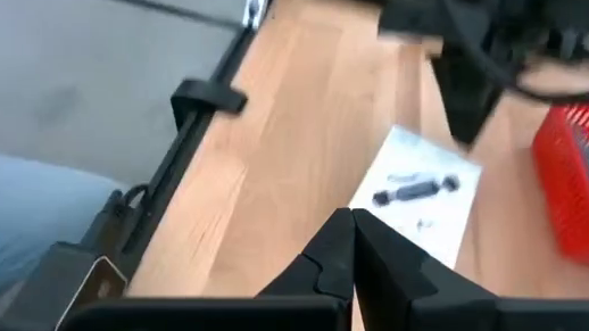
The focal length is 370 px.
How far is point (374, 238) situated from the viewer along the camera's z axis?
81mm

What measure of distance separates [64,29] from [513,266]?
1.826m

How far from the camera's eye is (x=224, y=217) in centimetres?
26.2

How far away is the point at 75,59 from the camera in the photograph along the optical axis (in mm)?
1461

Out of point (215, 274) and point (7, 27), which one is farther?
point (7, 27)

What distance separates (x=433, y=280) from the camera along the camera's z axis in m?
0.062

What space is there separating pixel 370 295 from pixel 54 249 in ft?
0.549

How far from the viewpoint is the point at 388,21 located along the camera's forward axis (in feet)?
0.674

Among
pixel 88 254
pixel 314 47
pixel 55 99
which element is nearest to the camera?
pixel 88 254

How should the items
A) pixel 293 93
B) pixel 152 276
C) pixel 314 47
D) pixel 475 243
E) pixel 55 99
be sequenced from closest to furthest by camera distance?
pixel 152 276 < pixel 475 243 < pixel 293 93 < pixel 314 47 < pixel 55 99

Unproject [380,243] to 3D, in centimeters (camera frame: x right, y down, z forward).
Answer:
(1.8, 1.7, 7.8)

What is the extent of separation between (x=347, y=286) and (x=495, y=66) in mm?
191

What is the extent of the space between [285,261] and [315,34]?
10.41 inches

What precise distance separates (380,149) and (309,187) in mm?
78

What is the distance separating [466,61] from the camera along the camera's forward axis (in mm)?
240

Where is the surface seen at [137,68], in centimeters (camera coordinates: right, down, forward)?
(-62.1, -38.3, 147.3)

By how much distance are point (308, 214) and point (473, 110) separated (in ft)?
0.461

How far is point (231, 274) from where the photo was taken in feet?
0.783

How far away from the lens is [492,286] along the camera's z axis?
0.843ft

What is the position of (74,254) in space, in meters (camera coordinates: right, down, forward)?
(-0.106, 0.043, 0.182)

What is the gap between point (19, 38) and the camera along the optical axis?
1.490 m

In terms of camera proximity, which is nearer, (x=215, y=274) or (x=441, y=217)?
(x=215, y=274)

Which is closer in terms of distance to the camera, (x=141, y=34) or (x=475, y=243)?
(x=475, y=243)
